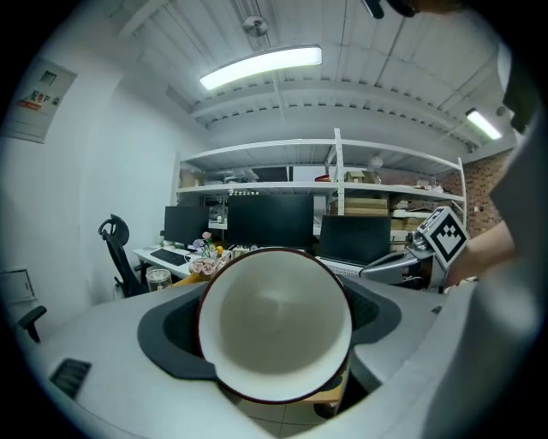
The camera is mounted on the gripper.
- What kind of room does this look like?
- An office or lab workspace
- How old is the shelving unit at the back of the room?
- The photo doesn't show how old the shelving unit is, so I can't tell.
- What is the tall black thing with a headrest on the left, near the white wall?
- An office chair
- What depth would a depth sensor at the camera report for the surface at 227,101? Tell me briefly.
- I'd estimate 54.0 in.
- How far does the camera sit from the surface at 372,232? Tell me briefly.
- Roughly 20.9 in from the viewpoint.
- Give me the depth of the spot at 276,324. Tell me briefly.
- It's roughly 3.0 in from the lens.
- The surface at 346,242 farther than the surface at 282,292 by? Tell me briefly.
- The surface at 346,242 sits 20.7 in further back.
